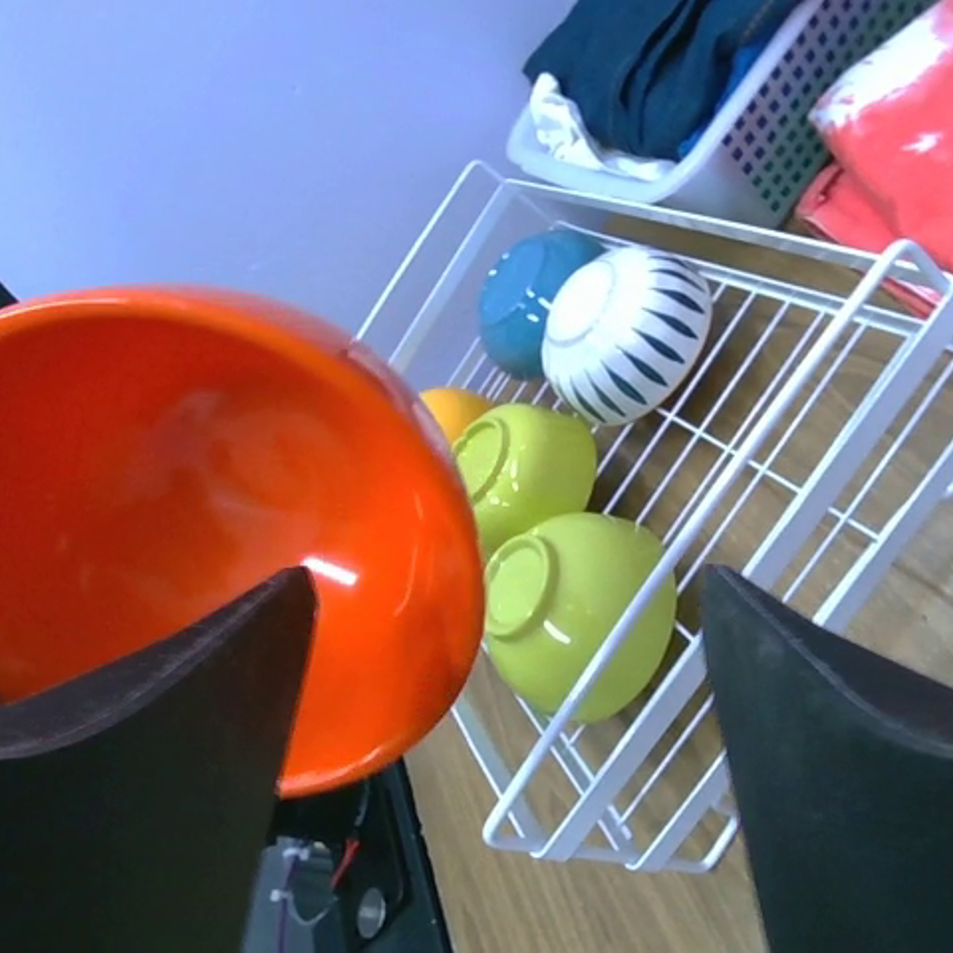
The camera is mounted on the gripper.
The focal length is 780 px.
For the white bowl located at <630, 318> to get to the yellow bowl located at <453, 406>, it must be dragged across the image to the left.
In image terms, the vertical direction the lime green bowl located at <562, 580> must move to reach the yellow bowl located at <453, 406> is up.
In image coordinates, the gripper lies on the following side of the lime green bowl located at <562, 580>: left.
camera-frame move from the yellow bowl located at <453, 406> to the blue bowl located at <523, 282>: 2 in right, 3 in up and 1 in back
